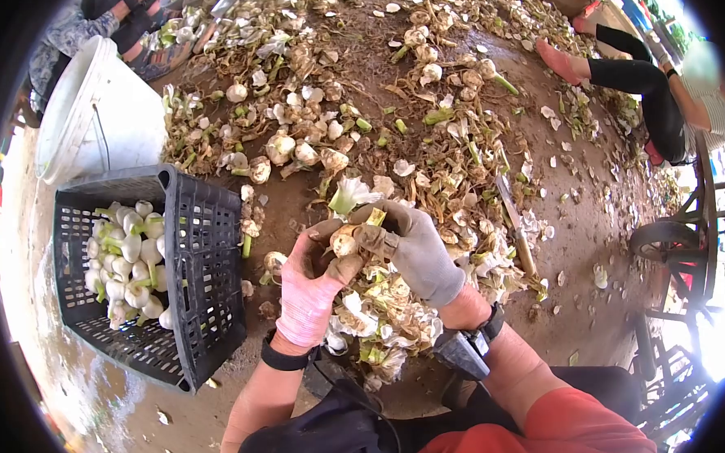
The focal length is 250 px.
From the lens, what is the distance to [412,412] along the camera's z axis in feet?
1.536

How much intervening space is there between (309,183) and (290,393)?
0.361 meters

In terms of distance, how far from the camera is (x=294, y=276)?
10.00 inches

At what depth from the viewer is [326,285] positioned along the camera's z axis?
9.42 inches

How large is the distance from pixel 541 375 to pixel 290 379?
29.6cm

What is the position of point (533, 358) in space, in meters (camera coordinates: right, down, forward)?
(0.216, 0.170, 0.231)

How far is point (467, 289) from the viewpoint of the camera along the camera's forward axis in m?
0.243

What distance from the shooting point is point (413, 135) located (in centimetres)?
48.7

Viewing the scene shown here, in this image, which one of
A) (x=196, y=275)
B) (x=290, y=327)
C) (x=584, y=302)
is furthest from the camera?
(x=584, y=302)

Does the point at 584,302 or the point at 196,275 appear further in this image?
the point at 584,302

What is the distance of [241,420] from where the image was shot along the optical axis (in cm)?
20.7

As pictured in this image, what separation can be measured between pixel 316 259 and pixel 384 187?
0.230 meters

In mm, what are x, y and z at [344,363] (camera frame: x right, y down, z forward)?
(-38, 275, 450)

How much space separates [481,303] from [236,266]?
0.424 m

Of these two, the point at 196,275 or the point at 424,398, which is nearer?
the point at 196,275

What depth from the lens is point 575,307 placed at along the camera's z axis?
0.529 metres

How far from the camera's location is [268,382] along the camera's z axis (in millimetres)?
229

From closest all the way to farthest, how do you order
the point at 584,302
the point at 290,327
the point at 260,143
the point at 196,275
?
1. the point at 290,327
2. the point at 196,275
3. the point at 260,143
4. the point at 584,302

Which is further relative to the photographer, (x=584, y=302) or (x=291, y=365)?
(x=584, y=302)

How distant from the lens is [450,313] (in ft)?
0.819

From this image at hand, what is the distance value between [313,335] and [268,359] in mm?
61

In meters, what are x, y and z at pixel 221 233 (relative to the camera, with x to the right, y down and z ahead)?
(-0.243, 0.012, 0.383)

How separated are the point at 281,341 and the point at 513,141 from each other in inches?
24.83
